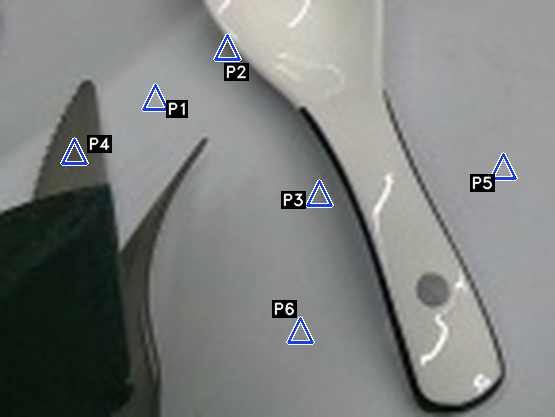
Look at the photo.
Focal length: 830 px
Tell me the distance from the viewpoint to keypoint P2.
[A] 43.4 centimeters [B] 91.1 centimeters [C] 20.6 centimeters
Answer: C
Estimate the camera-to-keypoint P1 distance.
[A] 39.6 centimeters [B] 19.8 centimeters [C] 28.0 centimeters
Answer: B
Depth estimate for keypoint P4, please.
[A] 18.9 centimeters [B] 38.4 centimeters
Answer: A
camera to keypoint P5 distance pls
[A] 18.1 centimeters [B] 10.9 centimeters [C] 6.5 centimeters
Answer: A
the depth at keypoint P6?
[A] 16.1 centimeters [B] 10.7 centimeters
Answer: A
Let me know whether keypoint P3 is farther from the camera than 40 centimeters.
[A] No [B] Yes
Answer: A
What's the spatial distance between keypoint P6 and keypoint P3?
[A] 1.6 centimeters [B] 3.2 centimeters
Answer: B
